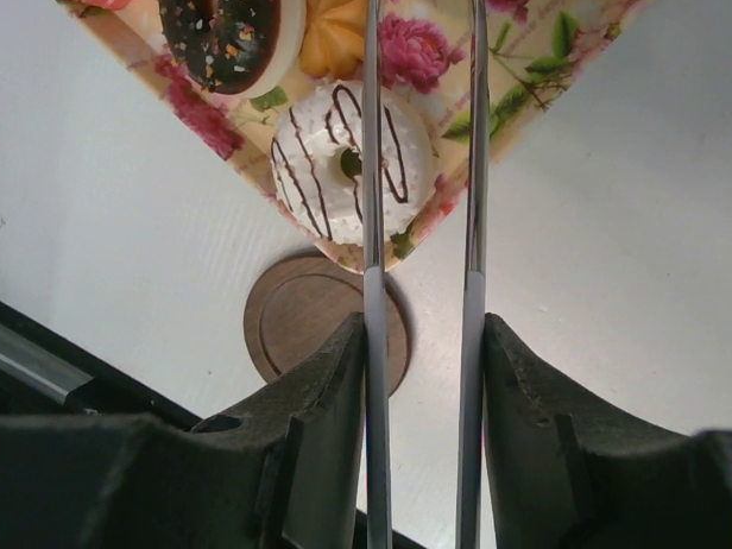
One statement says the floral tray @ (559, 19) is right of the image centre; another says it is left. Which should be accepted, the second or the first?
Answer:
the first
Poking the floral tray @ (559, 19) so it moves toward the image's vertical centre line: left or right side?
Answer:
right
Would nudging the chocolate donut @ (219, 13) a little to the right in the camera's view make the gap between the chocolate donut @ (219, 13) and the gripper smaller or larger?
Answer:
smaller
